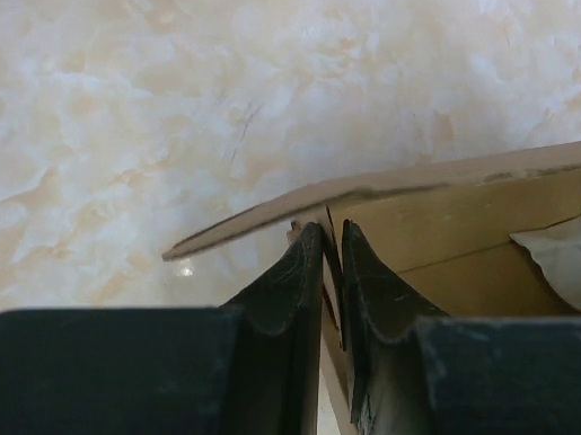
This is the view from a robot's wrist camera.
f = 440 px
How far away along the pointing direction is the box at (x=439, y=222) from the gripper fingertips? 2.0 inches
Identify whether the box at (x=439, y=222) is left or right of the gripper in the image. Right
